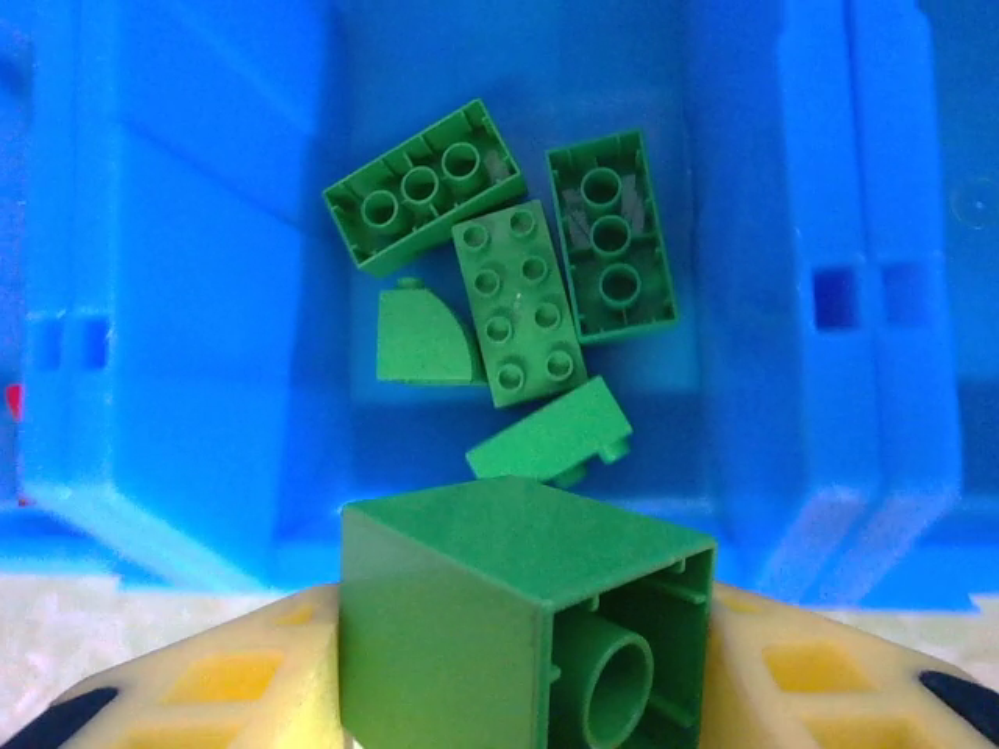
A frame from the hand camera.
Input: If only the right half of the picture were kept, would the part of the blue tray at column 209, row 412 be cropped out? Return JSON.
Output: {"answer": "yes"}
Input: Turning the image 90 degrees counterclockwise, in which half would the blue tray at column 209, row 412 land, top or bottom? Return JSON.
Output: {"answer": "bottom"}
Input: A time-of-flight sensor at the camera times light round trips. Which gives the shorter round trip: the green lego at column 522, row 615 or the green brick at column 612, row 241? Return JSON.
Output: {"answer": "the green lego"}
